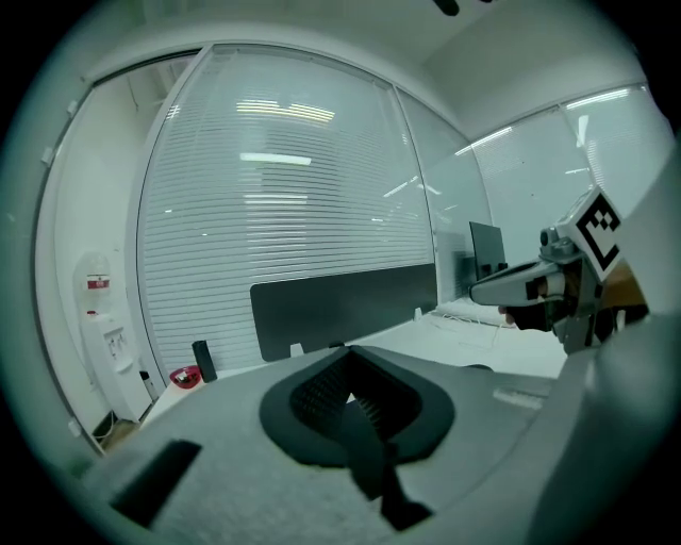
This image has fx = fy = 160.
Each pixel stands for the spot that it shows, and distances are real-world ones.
### Straight-line distance, the spot at pixel x=355, y=184 to the spot at pixel x=286, y=214?
304 mm

### Straight-line distance, the spot at pixel x=247, y=136 to the spot at pixel x=366, y=303?
738 mm

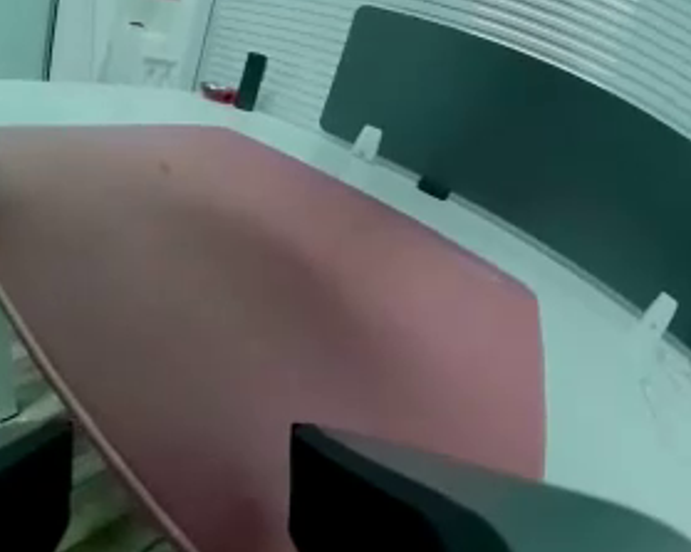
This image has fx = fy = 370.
### Straight-line distance, the spot at pixel x=169, y=417 to the spot at pixel x=167, y=439?
7 mm

### Straight-line distance, the spot at pixel x=360, y=154 to the spot at pixel x=241, y=68?
358 mm

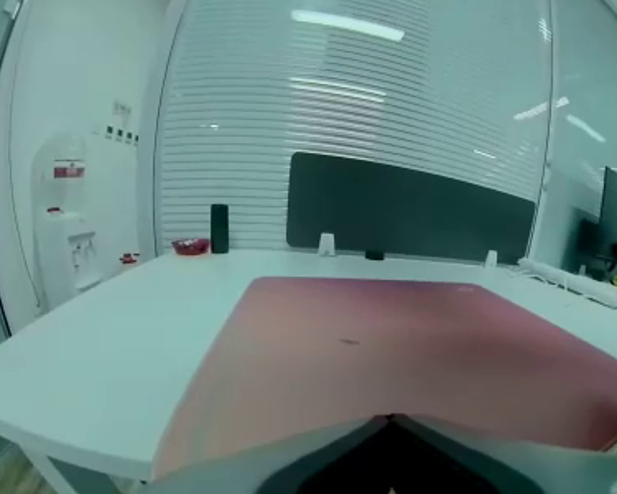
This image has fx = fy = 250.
### Straight-line distance, the spot at pixel x=178, y=336 to the spot at pixel x=249, y=178?
505 mm

### Straight-line distance, the spot at pixel x=542, y=288 to the spot at pixel x=333, y=130?
683 mm

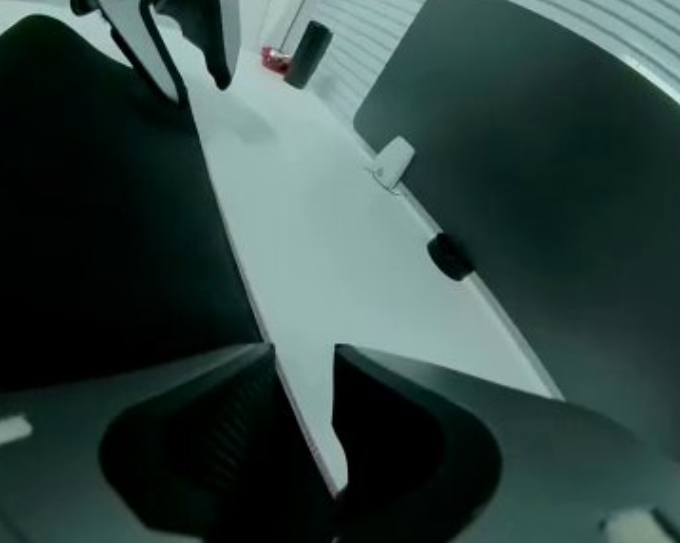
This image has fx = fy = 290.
### Straight-line distance, the spot at pixel x=424, y=105 to the spot at pixel x=359, y=10?
267 mm

### Straight-line distance, the spot at pixel x=103, y=0 to the spot at pixel x=561, y=281?
408 mm

